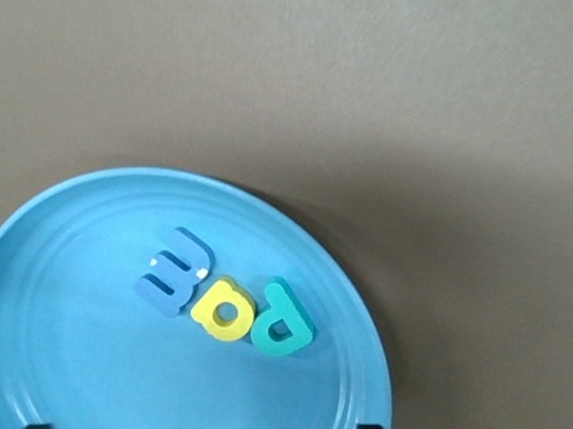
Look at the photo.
Query: What's the distance to pixel (139, 133) from the camera position? I need it in cm.
Result: Roughly 23.9 cm.
Query: How do pixel (132, 361) and pixel (565, 162) compare, which is closer to the camera?
Result: Pixel (565, 162).
Query: depth of pixel (547, 399)
I need it in cm.
Result: Roughly 23.7 cm.
Query: Distance of pixel (450, 242) from the lens? I need it in cm.
Result: Roughly 22.9 cm.
Query: What's the camera depth reading for pixel (500, 375)? I need it in cm.
Result: Roughly 23.8 cm.
